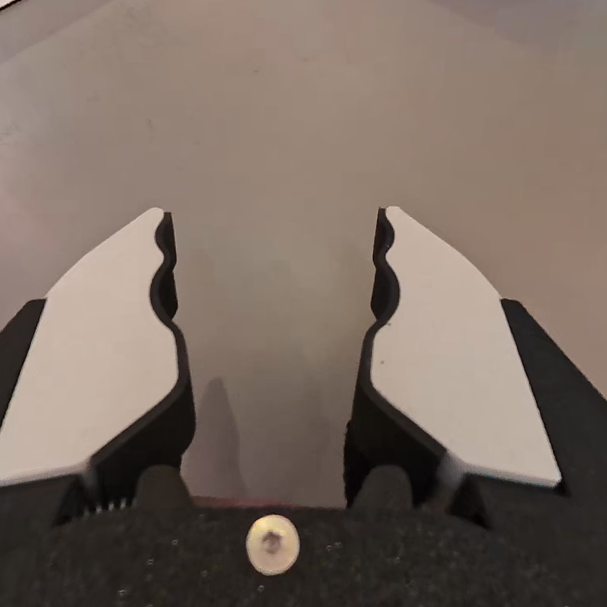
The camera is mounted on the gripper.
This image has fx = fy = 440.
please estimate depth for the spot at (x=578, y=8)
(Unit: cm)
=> It's roughly 26.6cm from the lens.
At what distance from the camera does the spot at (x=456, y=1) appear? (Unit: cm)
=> About 27.6cm from the camera.
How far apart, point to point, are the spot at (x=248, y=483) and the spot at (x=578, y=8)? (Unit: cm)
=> Close to 33.8cm.
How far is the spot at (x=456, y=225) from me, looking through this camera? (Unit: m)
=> It's about 0.213m away.
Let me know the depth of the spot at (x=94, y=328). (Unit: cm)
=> I'd say 8.2cm.
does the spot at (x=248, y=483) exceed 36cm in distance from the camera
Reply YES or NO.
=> NO
